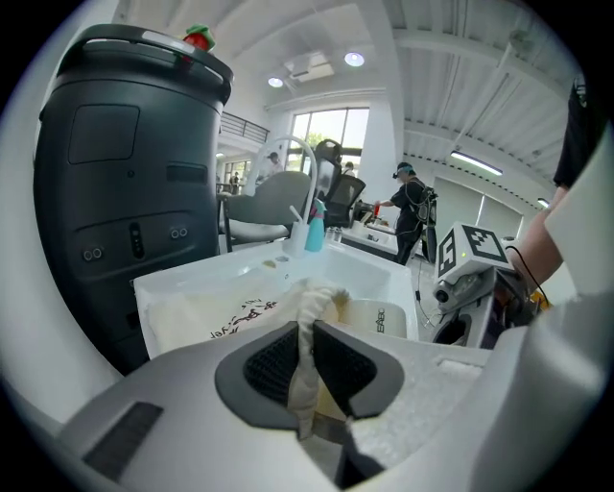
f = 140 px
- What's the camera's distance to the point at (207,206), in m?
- about 0.401 m
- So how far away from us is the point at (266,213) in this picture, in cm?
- about 65.9 cm
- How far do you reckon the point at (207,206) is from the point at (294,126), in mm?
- about 7159 mm
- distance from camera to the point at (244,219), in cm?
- about 65.7 cm
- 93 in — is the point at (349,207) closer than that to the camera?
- yes
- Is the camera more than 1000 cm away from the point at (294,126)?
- no
